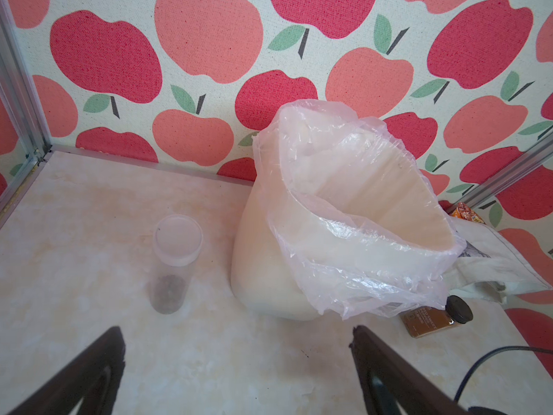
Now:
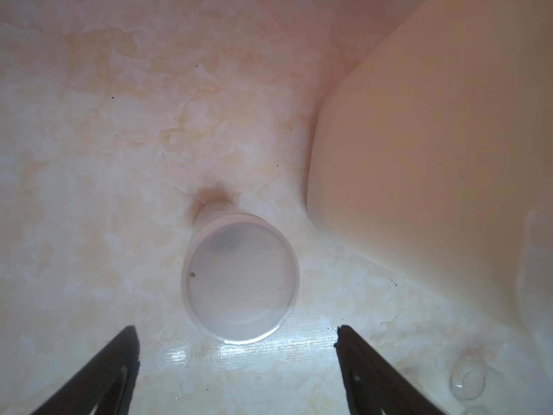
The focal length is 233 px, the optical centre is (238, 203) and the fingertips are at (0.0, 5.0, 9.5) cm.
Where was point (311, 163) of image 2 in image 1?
[232, 257]
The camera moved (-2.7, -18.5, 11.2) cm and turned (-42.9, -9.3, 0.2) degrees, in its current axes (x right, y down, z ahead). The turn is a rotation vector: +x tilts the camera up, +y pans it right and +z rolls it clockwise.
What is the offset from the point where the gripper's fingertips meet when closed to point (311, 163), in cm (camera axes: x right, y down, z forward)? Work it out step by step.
Same point in image 1: (232, 257)
Lens distortion: small, but non-square pixels can throw off triangulation
Depth ≈ 27.1 cm
Right of the camera ≈ 8.5 cm
Down from the camera ≈ -4.3 cm
Offset = (right, down, depth) - fingertips = (8.5, -4.3, 27.1) - (0.0, 5.0, 9.5) = (8.5, -9.3, 17.6) cm
Between the fingers? no
